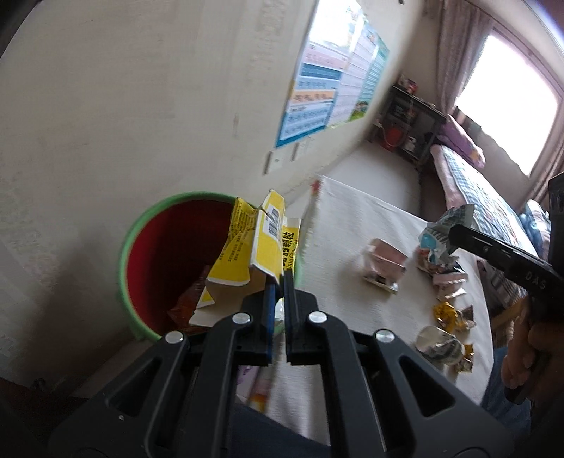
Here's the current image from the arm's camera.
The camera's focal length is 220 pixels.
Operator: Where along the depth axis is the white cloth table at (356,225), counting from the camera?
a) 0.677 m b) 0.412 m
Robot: b
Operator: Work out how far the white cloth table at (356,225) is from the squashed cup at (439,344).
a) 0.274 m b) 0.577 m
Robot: a
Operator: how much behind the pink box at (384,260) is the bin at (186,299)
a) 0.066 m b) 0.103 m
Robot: a
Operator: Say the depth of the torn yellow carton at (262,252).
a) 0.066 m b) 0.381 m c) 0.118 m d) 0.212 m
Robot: c
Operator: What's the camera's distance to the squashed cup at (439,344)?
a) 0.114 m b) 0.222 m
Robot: b
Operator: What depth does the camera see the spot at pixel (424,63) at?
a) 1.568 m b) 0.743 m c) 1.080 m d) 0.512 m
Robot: a
